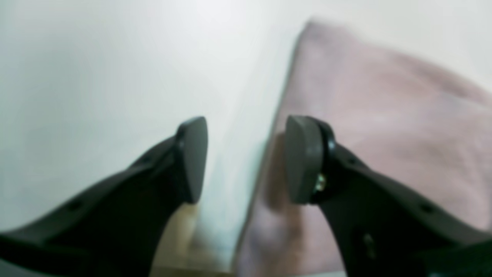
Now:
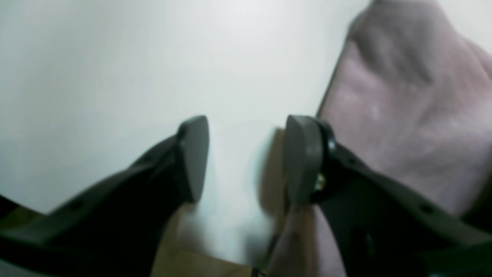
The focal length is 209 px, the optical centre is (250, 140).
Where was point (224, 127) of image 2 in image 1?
hidden
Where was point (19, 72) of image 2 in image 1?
out of view
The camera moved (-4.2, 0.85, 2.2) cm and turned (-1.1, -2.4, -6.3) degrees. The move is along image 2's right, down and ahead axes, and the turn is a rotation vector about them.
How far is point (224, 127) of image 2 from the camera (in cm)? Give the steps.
Match in image 1: hidden, so can't triangulate
Depth by eye ≈ 12.0 cm
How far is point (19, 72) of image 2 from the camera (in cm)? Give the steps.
Match in image 1: out of view, so can't triangulate
Depth by eye ≈ 9.8 cm
